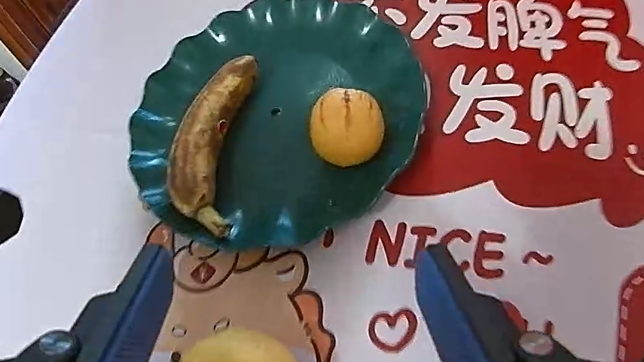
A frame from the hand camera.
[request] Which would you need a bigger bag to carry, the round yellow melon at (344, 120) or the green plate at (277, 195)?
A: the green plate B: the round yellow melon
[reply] A
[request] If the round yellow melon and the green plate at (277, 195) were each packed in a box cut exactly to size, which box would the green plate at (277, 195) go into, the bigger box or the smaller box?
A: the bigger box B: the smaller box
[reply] A
